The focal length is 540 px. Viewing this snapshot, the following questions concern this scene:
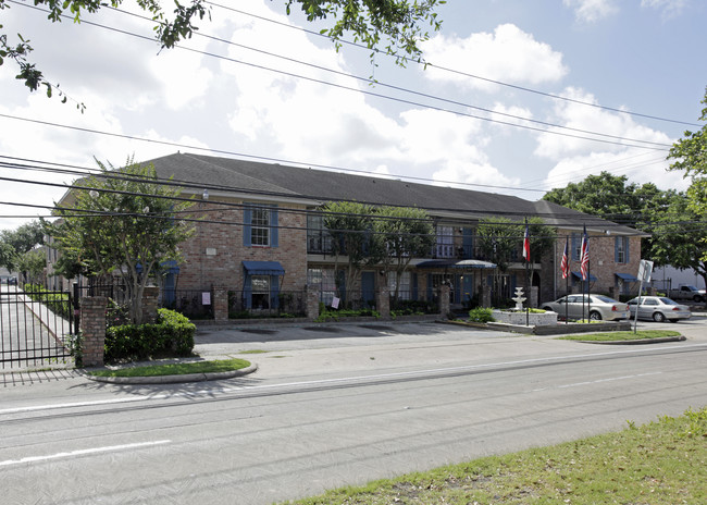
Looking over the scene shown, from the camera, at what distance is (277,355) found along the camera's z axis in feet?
52.2

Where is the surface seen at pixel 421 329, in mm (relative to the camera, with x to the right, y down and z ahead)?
(3081, 3475, 24688)

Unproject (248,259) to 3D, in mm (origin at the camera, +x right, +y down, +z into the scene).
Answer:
(-4976, 335, 25828)

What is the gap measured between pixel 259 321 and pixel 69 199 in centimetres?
1360

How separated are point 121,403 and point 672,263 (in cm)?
4541

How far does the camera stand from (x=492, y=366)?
1441cm

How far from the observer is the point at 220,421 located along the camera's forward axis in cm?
800

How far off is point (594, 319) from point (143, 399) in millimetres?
25430

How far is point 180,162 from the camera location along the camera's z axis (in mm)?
26891

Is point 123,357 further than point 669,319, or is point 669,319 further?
point 669,319

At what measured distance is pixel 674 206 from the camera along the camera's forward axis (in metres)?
41.6

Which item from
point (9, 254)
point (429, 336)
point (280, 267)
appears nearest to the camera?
point (429, 336)

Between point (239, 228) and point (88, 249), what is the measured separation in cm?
997

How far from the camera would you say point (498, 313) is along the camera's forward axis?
87.1 ft

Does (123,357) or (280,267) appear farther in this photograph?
(280,267)

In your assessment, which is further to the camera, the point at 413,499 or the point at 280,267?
the point at 280,267

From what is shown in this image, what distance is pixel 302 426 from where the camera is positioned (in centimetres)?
773

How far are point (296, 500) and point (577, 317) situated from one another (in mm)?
28425

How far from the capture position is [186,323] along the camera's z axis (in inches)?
599

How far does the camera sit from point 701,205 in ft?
37.0

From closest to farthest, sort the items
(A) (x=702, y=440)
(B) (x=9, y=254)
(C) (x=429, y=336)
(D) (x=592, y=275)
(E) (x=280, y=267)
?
(A) (x=702, y=440), (C) (x=429, y=336), (E) (x=280, y=267), (D) (x=592, y=275), (B) (x=9, y=254)

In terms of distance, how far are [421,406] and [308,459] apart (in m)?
3.35

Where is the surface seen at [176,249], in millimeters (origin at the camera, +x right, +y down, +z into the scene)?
(-5500, -85, 16953)
